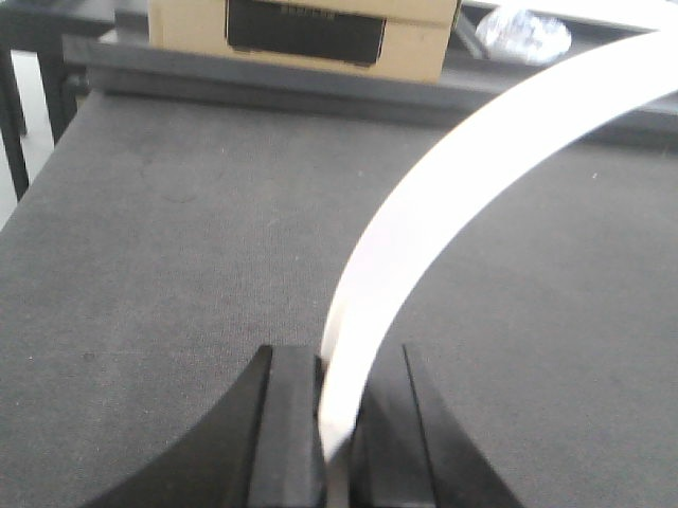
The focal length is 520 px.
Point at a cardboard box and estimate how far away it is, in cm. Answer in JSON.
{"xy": [394, 39], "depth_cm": 82.3}
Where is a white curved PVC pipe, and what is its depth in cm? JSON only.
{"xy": [547, 111], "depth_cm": 8.3}
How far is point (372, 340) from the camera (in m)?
0.09
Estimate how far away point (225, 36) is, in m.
0.79
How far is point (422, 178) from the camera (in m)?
0.09
